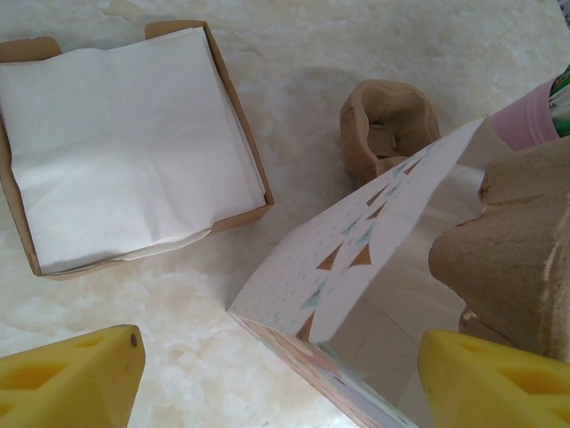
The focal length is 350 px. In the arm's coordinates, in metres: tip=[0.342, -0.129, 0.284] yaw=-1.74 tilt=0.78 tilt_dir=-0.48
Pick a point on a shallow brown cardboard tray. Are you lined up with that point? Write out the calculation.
Shallow brown cardboard tray: at (19, 51)
Spot straight below the gripper: (200, 325)
Gap right in the image ≈ -0.181 m
Gap up in the image ≈ 0.237 m
Image right, in the arm's axes = (cos(yaw), sin(yaw)) = (cos(-1.74), sin(-1.74)) = (-0.168, -0.986)
Image up, in the arm's axes = (-sin(yaw), cos(yaw)) = (0.986, -0.168)
Move = gap right × image right + gap up × image up = -0.181 × (-0.168, -0.986) + 0.237 × (0.986, -0.168) = (0.264, 0.139) m
Target = tip + move = (0.342, -0.129) + (0.264, 0.139) = (0.606, 0.010) m
Length of the move = √(0.264² + 0.139²) = 0.298 m
Lined up (within 0.02 m)? 0.298 ≥ 0.02, so no
